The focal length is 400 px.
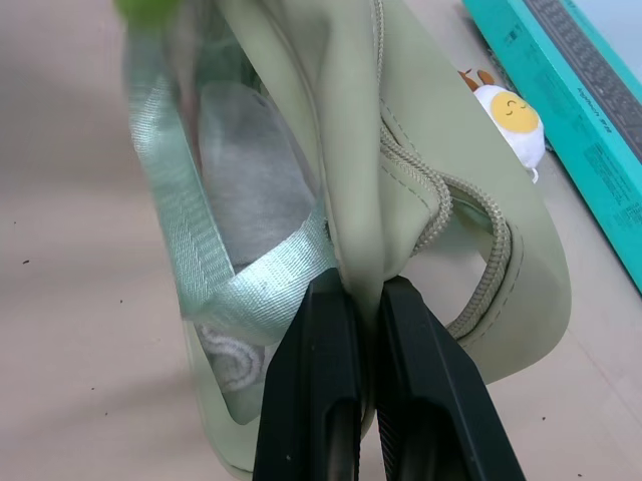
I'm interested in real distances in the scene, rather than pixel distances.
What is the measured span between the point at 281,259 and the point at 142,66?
0.419ft

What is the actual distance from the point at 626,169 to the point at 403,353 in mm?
408

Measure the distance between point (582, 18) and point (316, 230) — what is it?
0.612m

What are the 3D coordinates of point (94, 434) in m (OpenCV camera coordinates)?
(-0.102, 0.090, 0.182)

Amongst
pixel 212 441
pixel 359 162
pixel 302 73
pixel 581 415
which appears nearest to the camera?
pixel 359 162

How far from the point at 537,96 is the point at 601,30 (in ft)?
0.803

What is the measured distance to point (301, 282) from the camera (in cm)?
10.3

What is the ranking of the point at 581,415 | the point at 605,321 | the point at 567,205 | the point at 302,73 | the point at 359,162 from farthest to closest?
the point at 567,205, the point at 605,321, the point at 581,415, the point at 302,73, the point at 359,162

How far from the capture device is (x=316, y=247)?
103mm

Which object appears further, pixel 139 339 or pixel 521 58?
pixel 521 58

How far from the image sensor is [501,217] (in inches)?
3.54

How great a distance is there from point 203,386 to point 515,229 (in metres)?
0.168

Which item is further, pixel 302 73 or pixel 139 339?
pixel 139 339

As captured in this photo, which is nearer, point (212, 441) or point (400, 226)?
point (400, 226)

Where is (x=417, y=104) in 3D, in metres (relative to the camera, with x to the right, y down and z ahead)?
(0.029, -0.038, 0.112)

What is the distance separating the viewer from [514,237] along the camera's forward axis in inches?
3.53

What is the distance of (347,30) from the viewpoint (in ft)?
0.293

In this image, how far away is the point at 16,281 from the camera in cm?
20.1

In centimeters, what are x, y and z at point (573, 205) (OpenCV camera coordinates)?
(25.5, -3.4, 39.0)

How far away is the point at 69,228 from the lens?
222 millimetres

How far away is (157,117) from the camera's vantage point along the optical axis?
17.7 centimetres

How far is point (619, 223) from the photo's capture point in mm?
365

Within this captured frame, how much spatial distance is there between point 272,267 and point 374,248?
3.6 cm
